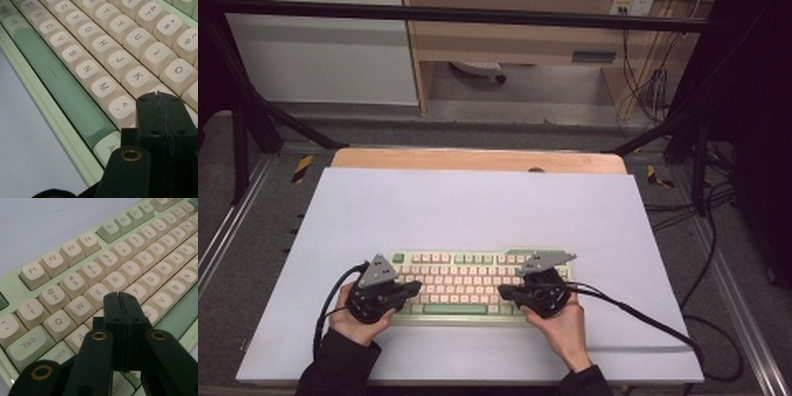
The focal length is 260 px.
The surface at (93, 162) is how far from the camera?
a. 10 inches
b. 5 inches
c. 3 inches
b
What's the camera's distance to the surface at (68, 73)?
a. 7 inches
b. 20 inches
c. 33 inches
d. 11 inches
a
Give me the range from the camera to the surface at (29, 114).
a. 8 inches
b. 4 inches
a
